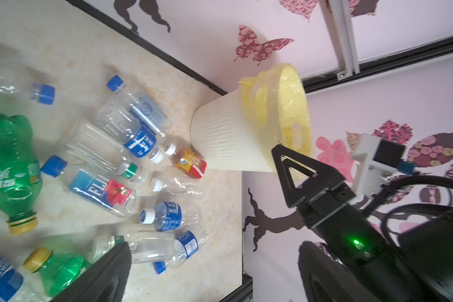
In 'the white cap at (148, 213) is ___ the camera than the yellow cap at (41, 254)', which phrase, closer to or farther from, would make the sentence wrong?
closer to

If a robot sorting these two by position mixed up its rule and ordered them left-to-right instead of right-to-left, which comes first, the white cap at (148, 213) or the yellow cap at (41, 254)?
the yellow cap

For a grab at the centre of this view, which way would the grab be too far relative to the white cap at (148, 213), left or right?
right

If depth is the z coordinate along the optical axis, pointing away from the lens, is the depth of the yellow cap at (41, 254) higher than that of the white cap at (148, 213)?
no

